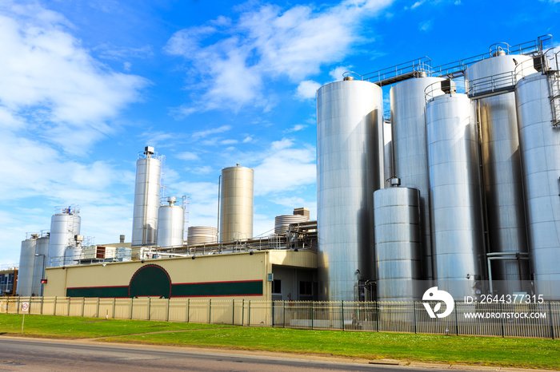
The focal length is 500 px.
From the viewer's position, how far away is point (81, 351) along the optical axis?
21.5 meters

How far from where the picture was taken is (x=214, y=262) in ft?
133

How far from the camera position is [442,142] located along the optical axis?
35.1m

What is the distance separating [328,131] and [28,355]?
2762cm

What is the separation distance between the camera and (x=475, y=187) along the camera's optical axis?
3434cm

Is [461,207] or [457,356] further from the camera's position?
[461,207]

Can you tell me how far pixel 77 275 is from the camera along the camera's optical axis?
175 feet

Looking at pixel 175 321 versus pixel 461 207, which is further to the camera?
pixel 175 321

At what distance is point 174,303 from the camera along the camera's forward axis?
40375mm

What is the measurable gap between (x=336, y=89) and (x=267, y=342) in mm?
23064

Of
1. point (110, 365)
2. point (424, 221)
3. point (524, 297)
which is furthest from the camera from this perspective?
point (424, 221)

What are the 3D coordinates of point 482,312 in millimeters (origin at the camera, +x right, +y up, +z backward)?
(11931, -7489, -29500)

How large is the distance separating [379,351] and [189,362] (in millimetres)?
8201

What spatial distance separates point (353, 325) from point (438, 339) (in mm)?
7807

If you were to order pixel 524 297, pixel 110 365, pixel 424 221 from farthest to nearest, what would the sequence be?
pixel 424 221, pixel 524 297, pixel 110 365

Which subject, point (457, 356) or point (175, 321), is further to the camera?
point (175, 321)

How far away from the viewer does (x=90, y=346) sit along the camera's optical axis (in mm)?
24969

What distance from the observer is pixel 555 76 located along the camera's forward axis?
31.2 metres

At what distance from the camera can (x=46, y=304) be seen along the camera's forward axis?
50938mm

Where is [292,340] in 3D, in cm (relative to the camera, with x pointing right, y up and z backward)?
(64, -795, -2566)

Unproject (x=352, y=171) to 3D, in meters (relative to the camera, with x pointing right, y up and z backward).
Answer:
(5.69, 1.16, -39.22)

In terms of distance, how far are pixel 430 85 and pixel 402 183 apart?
8.24 metres

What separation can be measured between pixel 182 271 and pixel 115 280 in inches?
382
